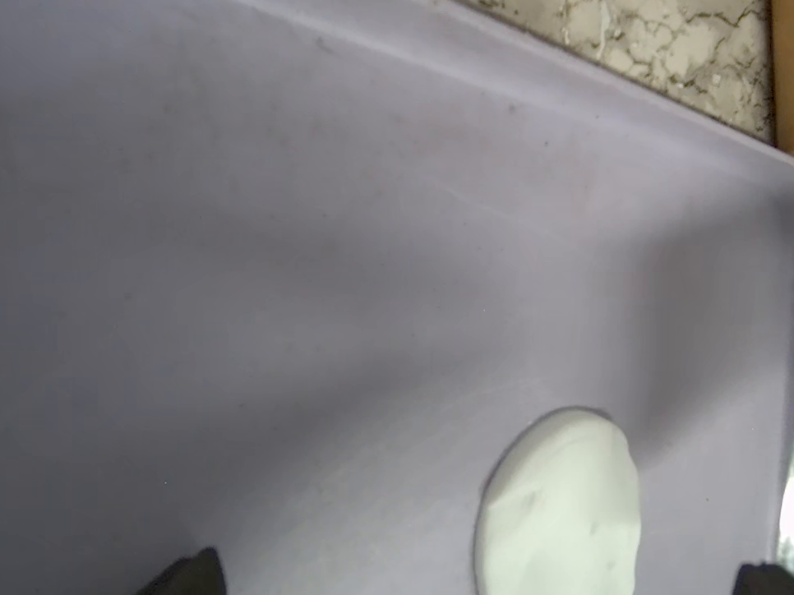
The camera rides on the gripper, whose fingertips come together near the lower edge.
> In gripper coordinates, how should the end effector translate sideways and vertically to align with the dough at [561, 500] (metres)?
0.025 m right; 0.035 m down
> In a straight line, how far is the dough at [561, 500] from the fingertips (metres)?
0.066 m
